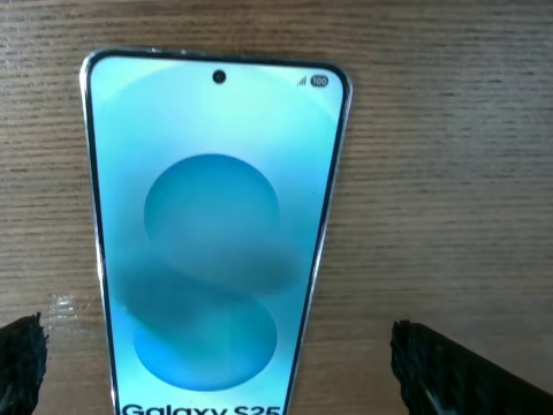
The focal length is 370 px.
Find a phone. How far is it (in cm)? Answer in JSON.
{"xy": [214, 127], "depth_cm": 10.4}
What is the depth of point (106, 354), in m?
0.147
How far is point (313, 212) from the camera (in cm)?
12.0
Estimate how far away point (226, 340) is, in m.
0.139
